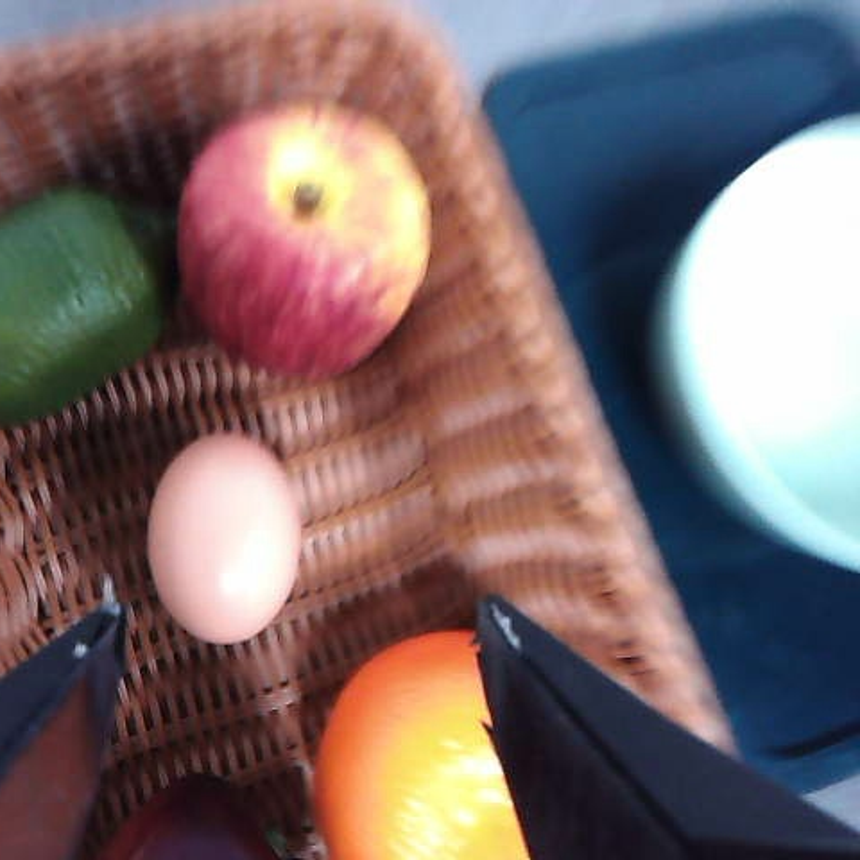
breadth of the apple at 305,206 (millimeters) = 67
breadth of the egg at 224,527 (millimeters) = 43
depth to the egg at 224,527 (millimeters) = 223
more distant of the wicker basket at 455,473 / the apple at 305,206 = wicker basket
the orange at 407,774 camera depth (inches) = 8.0
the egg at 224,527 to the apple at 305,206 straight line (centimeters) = 8.8
